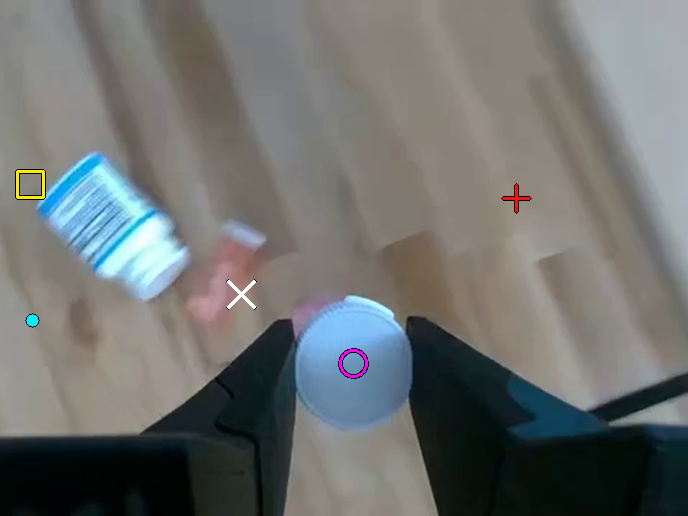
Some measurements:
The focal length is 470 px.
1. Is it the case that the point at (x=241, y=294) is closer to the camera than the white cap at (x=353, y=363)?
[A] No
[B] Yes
[A] No
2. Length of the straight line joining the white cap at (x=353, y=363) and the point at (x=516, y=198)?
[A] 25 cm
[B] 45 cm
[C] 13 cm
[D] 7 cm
[A] 25 cm
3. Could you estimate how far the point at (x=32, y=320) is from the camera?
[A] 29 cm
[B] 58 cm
[A] 29 cm
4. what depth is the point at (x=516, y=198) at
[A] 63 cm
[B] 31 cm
[B] 31 cm
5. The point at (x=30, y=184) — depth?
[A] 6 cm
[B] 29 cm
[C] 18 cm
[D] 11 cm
[B] 29 cm
